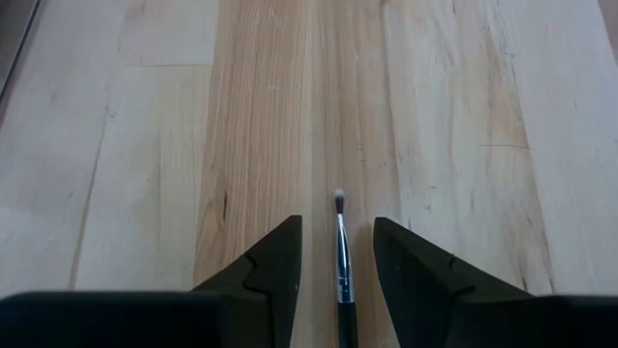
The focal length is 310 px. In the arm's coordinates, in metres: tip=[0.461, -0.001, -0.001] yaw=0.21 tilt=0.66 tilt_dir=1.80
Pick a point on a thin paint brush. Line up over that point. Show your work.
Thin paint brush: pixel (340, 261)
Going straight down, the gripper lands at: (337, 231)
Gap right in the picture ≈ 0.001 m
Gap up in the picture ≈ -0.010 m
Picture right, in the arm's axes = (cos(yaw), sin(yaw)) = (cos(0.21), sin(0.21)) = (0.978, 0.208)
Picture up, in the arm's axes = (-sin(yaw), cos(yaw)) = (-0.208, 0.978)
Move = gap right · picture right + gap up · picture up = 0.001 · (0.978, 0.208) + (-0.010) · (-0.208, 0.978) = (0.003, -0.010) m
New position = tip + move = (0.461, -0.001) + (0.003, -0.010) = (0.464, -0.011) m
Length of the move = √(0.003² + (-0.010)²) = 0.010 m
Lined up to begin with (within 0.02 m)? 0.010 < 0.02, so yes
